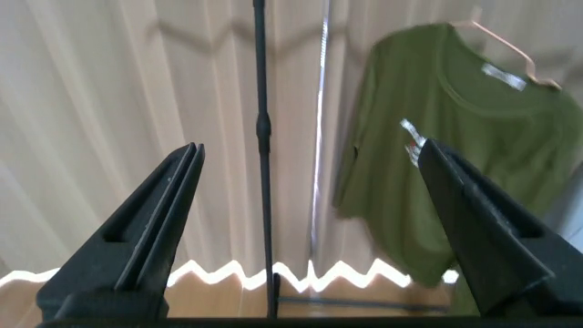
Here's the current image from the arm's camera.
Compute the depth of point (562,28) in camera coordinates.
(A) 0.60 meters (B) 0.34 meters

A

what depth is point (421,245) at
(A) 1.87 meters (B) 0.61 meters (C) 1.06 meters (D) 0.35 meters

B

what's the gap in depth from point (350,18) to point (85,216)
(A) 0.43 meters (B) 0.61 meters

A

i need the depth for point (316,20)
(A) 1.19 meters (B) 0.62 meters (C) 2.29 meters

B

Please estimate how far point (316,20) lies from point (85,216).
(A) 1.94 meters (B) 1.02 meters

B

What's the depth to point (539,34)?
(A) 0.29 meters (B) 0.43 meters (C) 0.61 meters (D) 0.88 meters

C

